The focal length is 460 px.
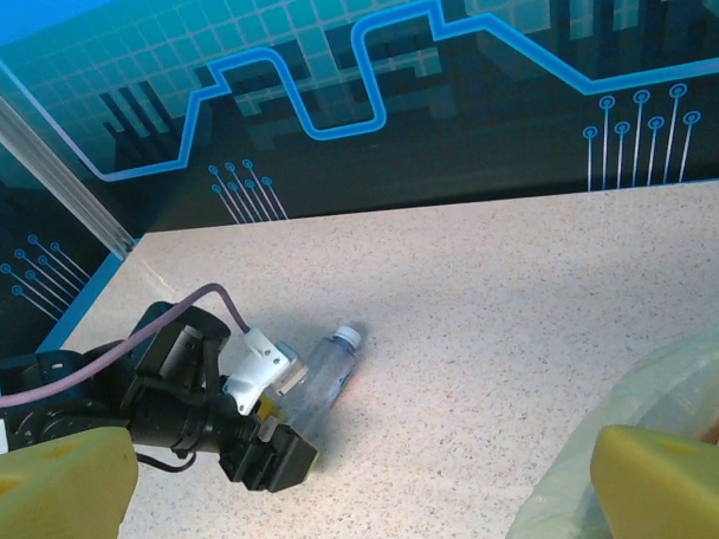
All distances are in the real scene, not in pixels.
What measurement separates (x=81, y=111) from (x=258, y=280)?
0.425m

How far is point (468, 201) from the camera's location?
2.388ft

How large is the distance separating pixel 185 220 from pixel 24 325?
34.7cm

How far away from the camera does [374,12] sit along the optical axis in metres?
0.559

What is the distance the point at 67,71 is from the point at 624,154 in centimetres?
83.7

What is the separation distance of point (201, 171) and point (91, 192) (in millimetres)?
290

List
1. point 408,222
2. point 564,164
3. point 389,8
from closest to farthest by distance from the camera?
1. point 389,8
2. point 564,164
3. point 408,222

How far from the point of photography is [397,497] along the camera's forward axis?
0.456 meters

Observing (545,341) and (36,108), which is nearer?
(545,341)

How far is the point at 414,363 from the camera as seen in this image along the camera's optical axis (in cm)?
55.5

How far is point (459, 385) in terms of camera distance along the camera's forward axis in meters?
0.517

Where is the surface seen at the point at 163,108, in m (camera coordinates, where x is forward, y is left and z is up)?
(0.738, 0.313, 0.258)

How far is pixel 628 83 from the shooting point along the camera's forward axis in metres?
0.548

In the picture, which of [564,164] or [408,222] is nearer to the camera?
[564,164]

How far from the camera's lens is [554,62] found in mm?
551

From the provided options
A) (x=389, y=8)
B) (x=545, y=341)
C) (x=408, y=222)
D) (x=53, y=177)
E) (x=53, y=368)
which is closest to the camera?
(x=53, y=368)

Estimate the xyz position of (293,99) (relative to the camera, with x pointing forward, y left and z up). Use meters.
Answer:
(0.671, 0.095, 0.245)

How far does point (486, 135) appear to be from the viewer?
640 millimetres

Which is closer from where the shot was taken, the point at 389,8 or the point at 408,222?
the point at 389,8

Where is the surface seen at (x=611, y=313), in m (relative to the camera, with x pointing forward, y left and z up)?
(0.514, -0.281, -0.049)

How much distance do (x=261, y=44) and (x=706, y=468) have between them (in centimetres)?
67.0

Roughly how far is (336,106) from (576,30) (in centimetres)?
31.4

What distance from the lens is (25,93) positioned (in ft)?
2.573
